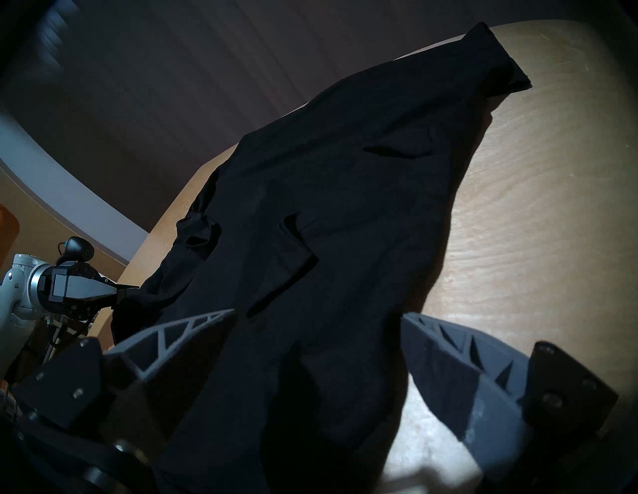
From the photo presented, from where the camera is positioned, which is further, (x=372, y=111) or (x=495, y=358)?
(x=372, y=111)

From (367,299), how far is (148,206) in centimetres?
254.2

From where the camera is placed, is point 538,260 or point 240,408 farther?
point 240,408

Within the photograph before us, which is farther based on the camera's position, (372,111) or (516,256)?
(372,111)

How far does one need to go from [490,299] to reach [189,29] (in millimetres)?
1361

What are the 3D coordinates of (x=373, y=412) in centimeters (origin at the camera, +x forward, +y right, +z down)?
(9.2, 2.4, 6.8)

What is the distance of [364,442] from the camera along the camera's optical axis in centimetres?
9.1

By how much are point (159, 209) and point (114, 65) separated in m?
1.315

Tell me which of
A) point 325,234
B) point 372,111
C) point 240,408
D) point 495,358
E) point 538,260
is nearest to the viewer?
point 495,358

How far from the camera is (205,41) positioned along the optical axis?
2.918 ft

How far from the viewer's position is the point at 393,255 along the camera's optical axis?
0.130 m

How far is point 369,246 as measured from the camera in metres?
0.143

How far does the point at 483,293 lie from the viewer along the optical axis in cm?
10.1

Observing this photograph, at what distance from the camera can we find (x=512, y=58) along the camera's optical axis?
6.67 inches

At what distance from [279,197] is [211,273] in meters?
0.102

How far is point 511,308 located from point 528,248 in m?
0.031

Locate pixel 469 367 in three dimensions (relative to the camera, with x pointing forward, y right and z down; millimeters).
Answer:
(60, 42, 34)

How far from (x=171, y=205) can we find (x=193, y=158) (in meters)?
1.218

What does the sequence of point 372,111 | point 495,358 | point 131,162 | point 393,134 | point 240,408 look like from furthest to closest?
1. point 131,162
2. point 372,111
3. point 393,134
4. point 240,408
5. point 495,358

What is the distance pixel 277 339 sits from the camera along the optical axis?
0.146 meters

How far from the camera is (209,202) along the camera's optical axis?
40.2 cm

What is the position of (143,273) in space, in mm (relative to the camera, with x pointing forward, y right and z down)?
(442, -337, 54)

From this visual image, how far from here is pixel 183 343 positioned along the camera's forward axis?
74 millimetres
